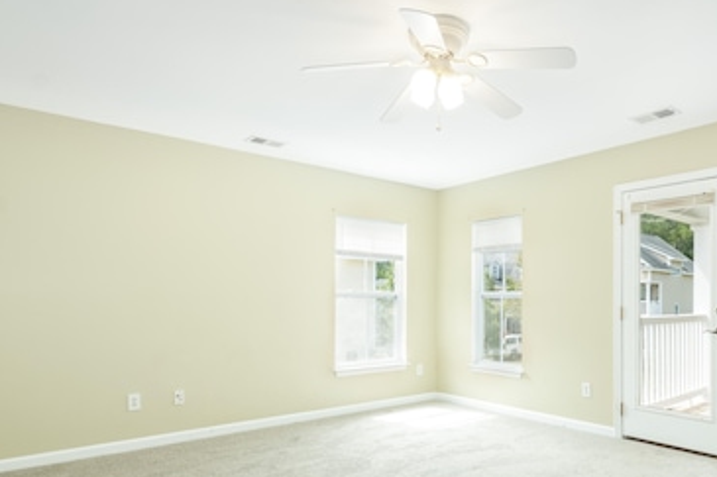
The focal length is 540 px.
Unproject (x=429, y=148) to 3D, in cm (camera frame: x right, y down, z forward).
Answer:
(63, -75, 466)

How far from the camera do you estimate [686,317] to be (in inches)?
167

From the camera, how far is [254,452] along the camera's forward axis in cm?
407

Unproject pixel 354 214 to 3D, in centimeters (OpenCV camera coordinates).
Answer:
(0, -22, 562)

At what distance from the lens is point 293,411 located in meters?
5.04

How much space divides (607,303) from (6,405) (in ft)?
14.8

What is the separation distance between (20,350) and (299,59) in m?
2.78

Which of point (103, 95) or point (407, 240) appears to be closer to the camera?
point (103, 95)

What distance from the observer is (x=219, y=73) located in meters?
3.41

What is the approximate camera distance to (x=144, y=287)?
449 cm

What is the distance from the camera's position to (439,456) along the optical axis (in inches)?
149

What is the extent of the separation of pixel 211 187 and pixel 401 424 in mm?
2671

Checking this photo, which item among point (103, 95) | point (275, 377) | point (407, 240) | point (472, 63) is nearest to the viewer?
point (472, 63)

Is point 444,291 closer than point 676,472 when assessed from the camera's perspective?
No

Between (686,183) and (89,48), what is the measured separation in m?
3.95

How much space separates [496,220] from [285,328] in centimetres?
238

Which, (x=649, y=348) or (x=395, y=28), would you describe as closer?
(x=395, y=28)

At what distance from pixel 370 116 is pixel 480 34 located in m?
1.39

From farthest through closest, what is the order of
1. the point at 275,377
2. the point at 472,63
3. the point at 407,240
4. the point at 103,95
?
the point at 407,240 → the point at 275,377 → the point at 103,95 → the point at 472,63

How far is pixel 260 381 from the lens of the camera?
16.1 feet

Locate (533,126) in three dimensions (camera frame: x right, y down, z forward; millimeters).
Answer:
(1336, -832, 4009)

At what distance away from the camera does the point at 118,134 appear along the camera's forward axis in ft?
14.8

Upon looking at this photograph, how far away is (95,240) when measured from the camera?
14.2 feet
